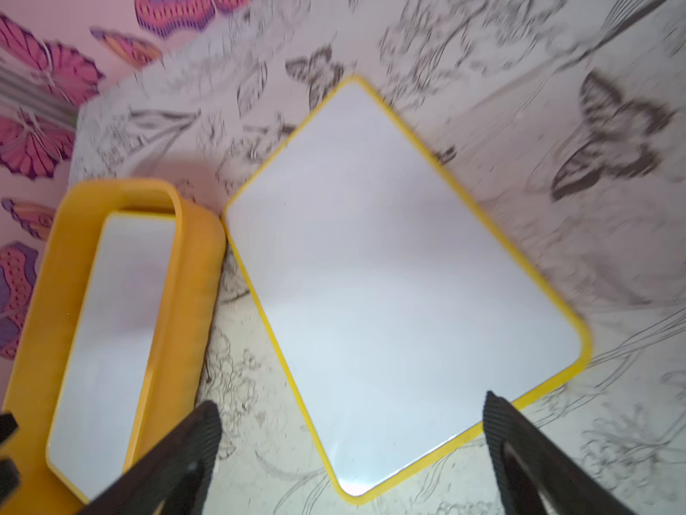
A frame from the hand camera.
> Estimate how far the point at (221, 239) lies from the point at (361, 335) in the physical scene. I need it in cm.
~18.4 cm.
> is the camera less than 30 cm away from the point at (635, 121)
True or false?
True.
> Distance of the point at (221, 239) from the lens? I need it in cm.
~32.0 cm.
